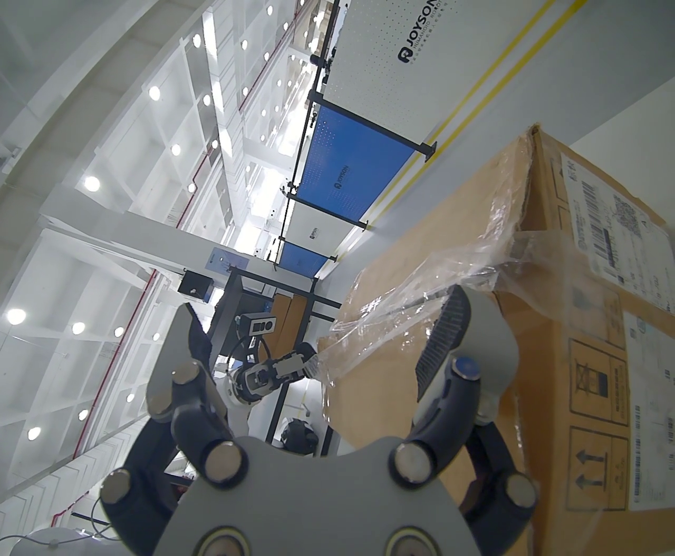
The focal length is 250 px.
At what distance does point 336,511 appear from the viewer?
1.85 inches

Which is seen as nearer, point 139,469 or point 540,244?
point 139,469

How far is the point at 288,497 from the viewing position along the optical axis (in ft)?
0.161

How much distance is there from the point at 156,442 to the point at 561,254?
16.7 cm

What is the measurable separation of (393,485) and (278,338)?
3.172 ft

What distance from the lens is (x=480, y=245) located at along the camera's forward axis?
0.451 ft

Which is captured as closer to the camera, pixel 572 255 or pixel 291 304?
pixel 572 255

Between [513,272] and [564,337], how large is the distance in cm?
3.3

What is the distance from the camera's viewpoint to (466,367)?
71mm

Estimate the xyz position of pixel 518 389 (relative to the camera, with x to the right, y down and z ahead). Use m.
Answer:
(0.085, 0.048, 0.105)

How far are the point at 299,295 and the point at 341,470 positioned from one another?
3.165 ft

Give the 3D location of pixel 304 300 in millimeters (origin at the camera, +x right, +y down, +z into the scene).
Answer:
(-77, 90, 1007)

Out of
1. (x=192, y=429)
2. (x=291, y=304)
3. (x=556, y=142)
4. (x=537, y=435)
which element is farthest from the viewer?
(x=291, y=304)

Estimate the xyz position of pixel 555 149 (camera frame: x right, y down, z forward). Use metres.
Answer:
(0.135, -0.076, 0.133)

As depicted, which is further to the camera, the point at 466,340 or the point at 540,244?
the point at 540,244

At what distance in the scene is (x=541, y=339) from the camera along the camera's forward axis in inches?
4.03

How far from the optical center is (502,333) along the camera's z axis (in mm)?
76

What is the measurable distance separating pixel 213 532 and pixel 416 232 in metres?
0.258

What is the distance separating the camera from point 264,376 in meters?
0.418

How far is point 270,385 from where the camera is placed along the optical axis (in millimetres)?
423

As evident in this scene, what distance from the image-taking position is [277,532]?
45 mm

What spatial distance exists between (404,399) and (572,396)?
0.113 m

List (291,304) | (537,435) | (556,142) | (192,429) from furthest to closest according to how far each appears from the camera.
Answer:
(291,304), (556,142), (537,435), (192,429)
